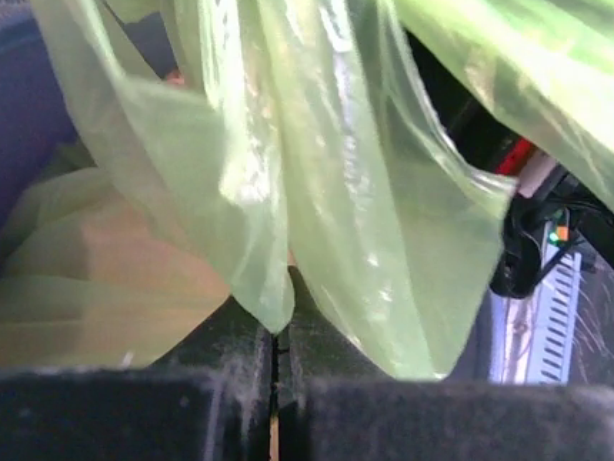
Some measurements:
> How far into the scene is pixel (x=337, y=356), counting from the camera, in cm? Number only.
8.6
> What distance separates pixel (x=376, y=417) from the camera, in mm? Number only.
34
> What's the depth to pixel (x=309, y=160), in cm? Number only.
11.0
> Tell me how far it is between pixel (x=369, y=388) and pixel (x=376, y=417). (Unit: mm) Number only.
2
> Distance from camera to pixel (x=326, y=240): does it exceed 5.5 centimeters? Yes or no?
Yes.
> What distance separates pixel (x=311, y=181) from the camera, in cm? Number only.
11.1
